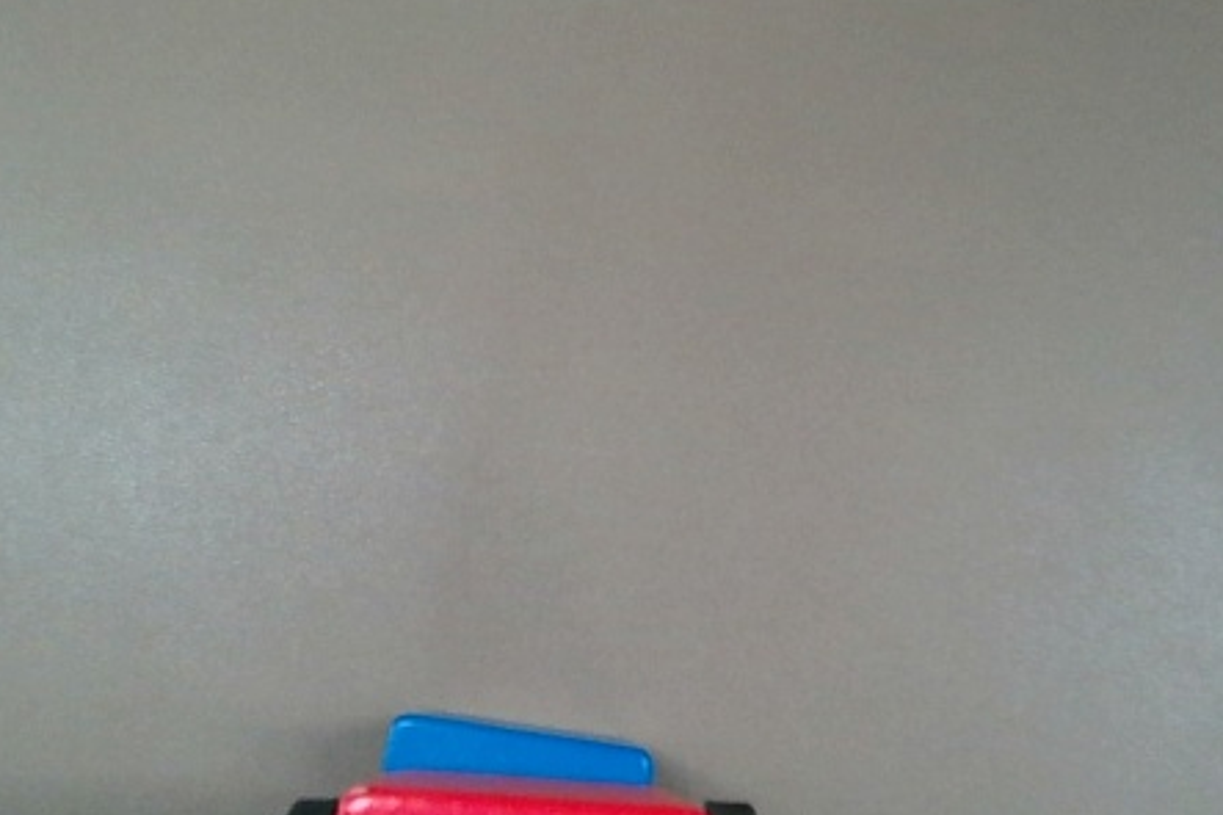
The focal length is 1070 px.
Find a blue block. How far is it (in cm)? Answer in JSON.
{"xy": [423, 741], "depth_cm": 19.2}
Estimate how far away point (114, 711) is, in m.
0.239
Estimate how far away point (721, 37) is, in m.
0.275
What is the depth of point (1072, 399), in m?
0.257
